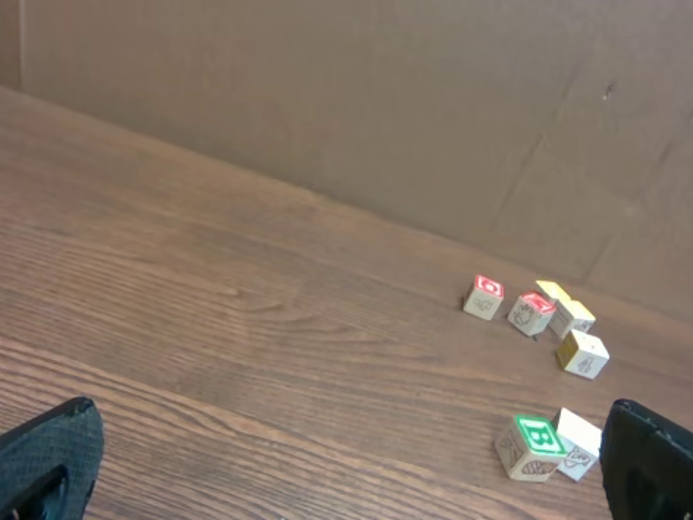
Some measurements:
Operator: If someone wrongly assumed the pale block located at (530,313) and the whitish block located at (530,448) were equally far from the camera, would they overestimate or underestimate how big the pale block located at (530,313) is compared with the whitish block located at (530,448)?
Robot: underestimate
Operator: If a lamp at the camera lit two equally pale objects, which would get less light, the whitish block located at (530,448) or the pale block located at (530,313)?
Robot: the pale block
Operator: Would taping a card over the left half of the image leave the pale block located at (530,313) mostly uncovered?
Robot: yes
Operator: Which side of the image has the pale block located at (530,313) in it, right or left?
Robot: right
Operator: A curtain is raised over the photo from its bottom edge. Which of the whitish block located at (530,448) or the white block located at (583,356) gets covered first?
Robot: the whitish block
Operator: Which half of a mirrored copy of this photo contains the white block located at (583,356), left or right?
Robot: left
